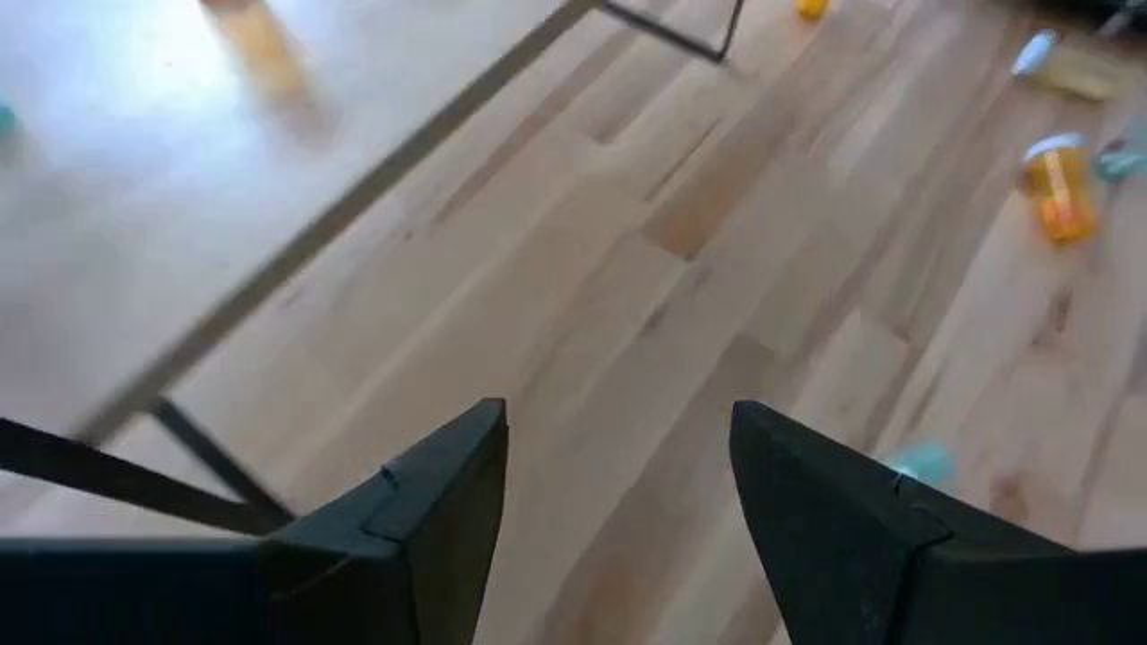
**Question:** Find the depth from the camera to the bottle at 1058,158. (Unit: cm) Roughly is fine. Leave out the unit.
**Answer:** 35

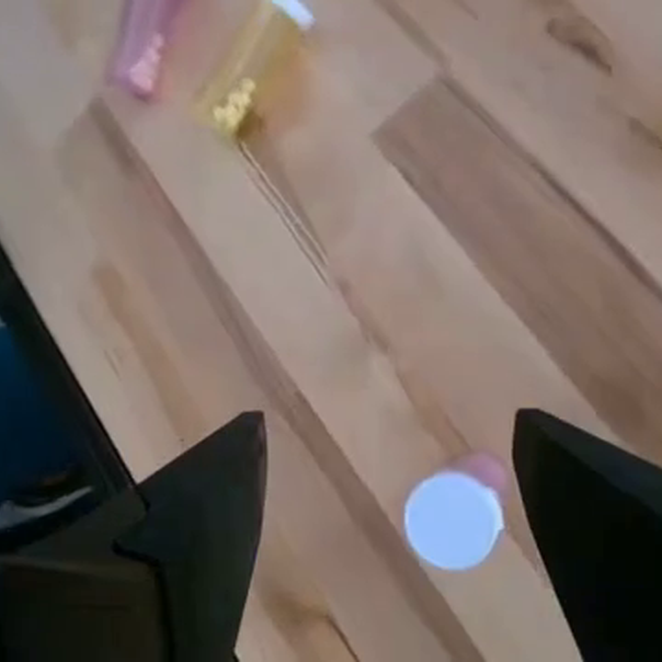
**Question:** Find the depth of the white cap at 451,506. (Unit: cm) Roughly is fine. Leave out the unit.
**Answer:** 17

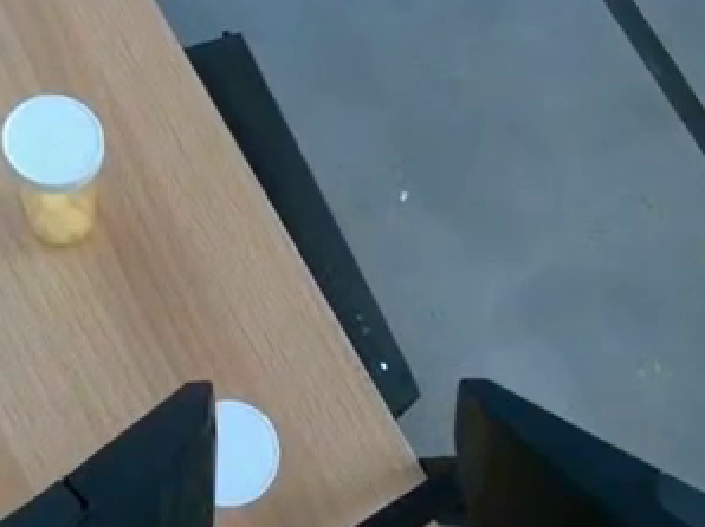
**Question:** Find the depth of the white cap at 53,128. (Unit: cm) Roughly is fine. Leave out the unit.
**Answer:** 21

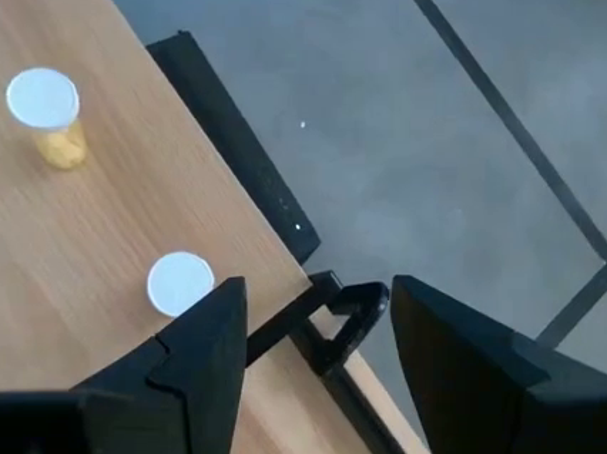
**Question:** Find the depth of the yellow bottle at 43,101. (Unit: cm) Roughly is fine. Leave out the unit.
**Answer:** 18

